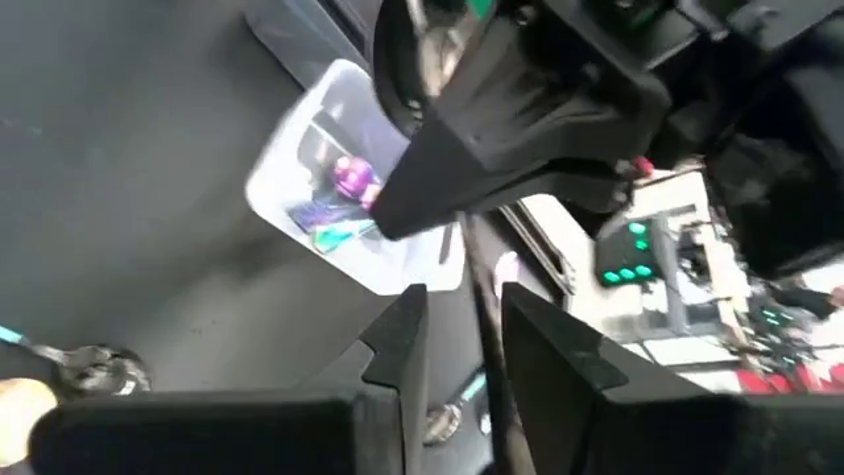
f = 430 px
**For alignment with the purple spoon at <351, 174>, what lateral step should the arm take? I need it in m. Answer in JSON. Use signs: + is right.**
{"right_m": -0.078}

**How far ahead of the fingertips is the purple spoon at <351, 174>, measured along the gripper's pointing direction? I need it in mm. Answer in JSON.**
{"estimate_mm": 314}

